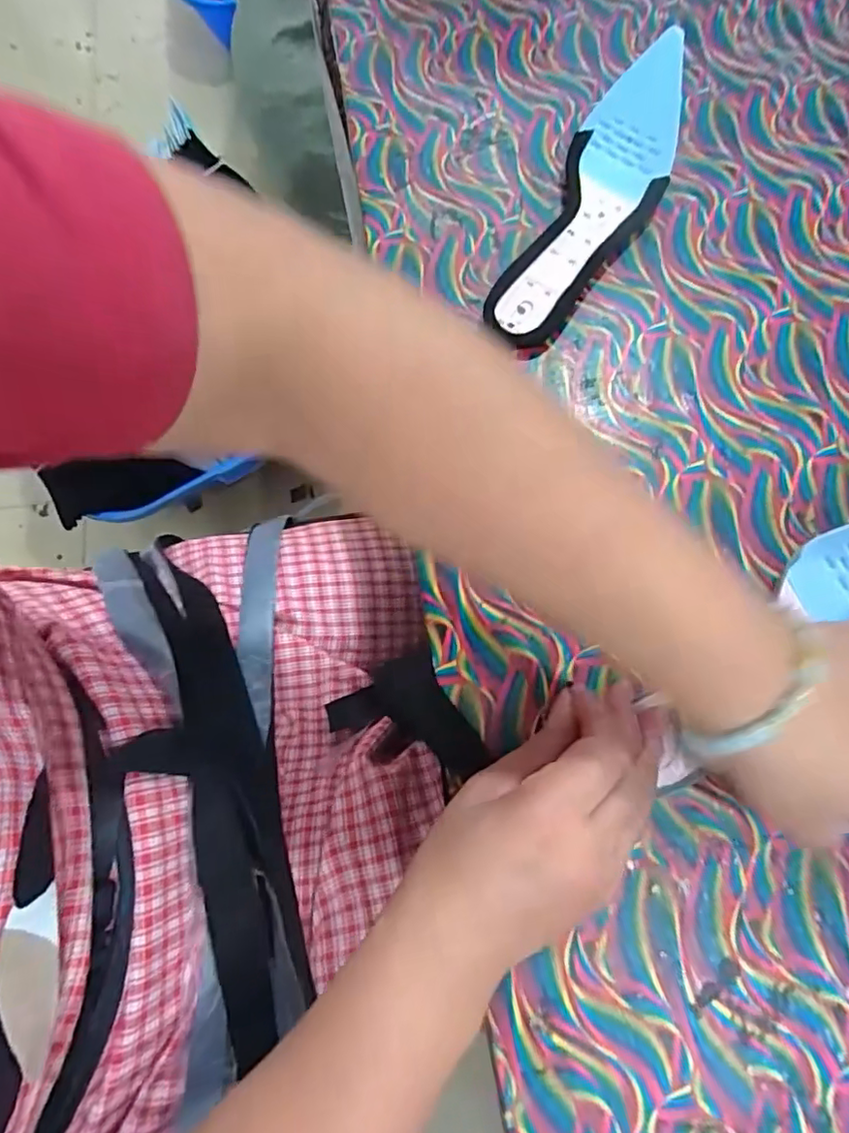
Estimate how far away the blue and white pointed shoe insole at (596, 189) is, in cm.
37.2
